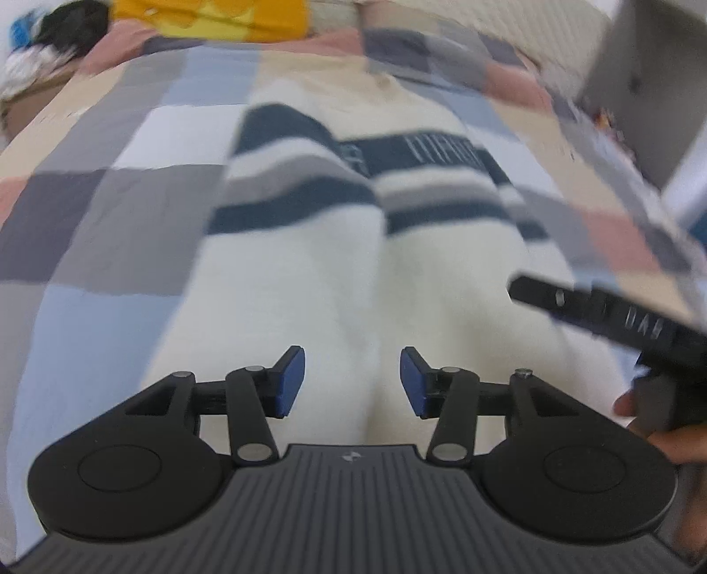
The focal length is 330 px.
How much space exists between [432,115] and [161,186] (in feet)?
1.264

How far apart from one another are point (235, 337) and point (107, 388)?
0.122m

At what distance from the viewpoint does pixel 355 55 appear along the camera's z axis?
2.147 feet

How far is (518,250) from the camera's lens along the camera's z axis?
0.301 metres

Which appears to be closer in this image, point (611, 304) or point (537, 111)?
point (611, 304)

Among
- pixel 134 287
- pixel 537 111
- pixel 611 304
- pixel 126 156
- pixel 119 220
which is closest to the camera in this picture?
pixel 611 304

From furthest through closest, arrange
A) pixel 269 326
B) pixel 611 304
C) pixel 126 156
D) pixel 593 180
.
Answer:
pixel 593 180, pixel 126 156, pixel 269 326, pixel 611 304

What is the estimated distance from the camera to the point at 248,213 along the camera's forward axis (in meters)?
0.261

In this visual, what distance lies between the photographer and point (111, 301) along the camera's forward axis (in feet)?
0.774

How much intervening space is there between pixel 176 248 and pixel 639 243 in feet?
2.547

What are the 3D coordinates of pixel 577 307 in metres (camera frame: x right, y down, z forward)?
(0.123, 0.015, 0.154)

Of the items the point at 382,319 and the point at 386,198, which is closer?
the point at 382,319

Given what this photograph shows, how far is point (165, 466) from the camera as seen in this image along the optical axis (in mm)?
50

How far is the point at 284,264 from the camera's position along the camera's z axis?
0.793ft

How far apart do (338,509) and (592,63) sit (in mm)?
1636

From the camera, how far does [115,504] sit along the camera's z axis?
36 mm

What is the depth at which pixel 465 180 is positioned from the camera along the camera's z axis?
0.347m

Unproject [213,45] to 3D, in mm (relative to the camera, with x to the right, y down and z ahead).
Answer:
(-337, -558, 588)

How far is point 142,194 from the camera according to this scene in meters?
0.314

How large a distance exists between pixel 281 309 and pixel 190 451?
17.1cm

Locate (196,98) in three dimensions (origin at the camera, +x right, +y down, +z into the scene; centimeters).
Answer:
(-27.6, -31.6, 46.5)

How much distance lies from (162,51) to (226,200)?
646 millimetres

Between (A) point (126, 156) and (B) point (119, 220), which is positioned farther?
(A) point (126, 156)
